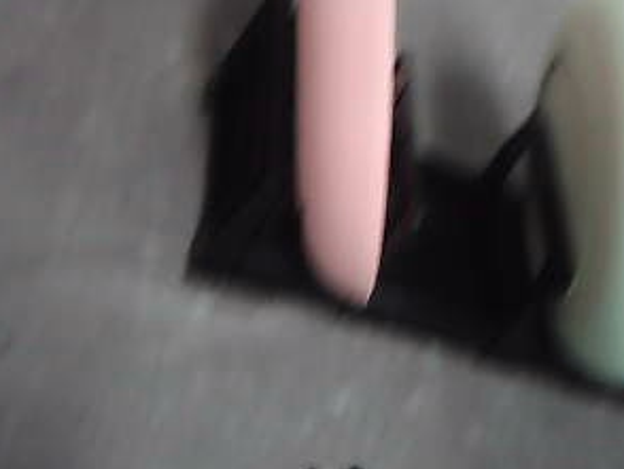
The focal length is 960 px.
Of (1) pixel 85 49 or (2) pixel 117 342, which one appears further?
(1) pixel 85 49

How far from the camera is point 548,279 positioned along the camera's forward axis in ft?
1.430

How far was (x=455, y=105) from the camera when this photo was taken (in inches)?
23.25

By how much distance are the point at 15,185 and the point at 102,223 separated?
0.124 ft

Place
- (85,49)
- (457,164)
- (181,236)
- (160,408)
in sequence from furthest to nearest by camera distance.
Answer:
(457,164), (85,49), (181,236), (160,408)

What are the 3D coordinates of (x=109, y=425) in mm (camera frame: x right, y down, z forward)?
(-76, 72, 362)

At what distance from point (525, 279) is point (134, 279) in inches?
7.41

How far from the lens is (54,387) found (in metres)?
0.359

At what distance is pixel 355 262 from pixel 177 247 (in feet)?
0.337

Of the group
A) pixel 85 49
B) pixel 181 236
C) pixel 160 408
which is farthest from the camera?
pixel 85 49

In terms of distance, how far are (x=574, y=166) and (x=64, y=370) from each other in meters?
0.236

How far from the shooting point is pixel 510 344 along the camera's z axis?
18.53 inches

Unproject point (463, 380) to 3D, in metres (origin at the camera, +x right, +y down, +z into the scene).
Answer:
(0.075, 0.072, 0.470)

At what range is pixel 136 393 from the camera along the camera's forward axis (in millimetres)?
375

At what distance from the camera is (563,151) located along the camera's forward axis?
44.6cm

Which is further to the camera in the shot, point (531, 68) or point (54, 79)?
point (531, 68)

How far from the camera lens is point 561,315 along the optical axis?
17.32 inches

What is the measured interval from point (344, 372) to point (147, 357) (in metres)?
0.095

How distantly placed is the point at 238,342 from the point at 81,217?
84 mm

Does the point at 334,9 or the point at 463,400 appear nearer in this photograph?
the point at 334,9

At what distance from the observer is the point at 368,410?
16.89 inches

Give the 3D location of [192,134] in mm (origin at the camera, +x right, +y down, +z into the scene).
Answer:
(-57, -48, 463)

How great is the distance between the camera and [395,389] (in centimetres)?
44.3
